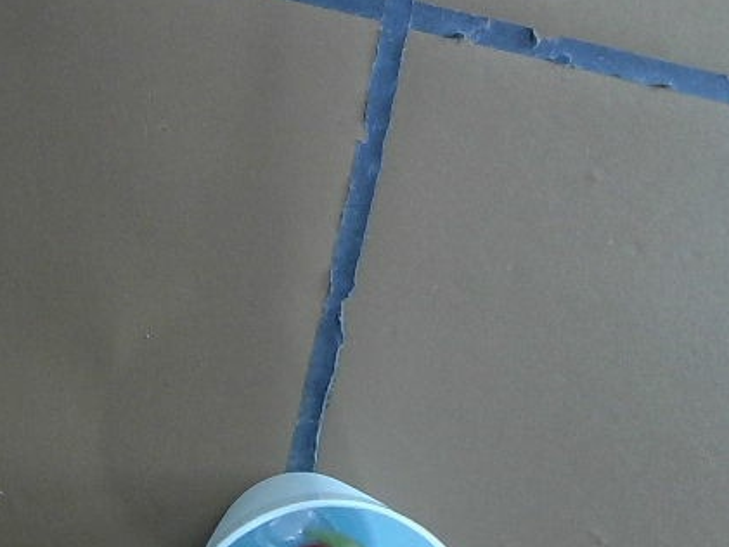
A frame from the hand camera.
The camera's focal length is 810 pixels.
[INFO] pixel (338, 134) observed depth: 28 centimeters
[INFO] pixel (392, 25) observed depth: 28 centimeters
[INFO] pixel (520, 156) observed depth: 29 centimeters
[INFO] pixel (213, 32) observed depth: 27 centimeters
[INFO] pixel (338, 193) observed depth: 28 centimeters
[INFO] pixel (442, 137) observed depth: 28 centimeters
